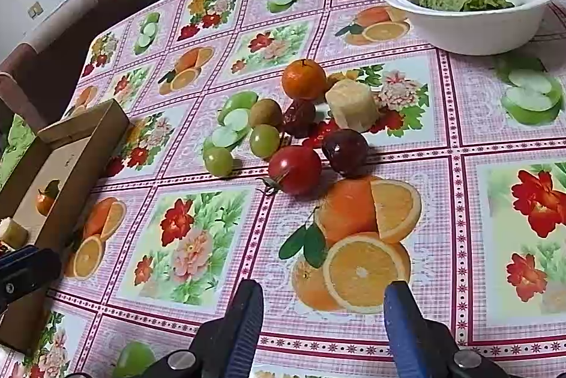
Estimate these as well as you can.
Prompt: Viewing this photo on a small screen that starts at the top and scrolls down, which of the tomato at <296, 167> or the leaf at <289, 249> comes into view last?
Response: The leaf

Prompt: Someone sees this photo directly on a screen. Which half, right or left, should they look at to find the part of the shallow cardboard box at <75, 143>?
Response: Left

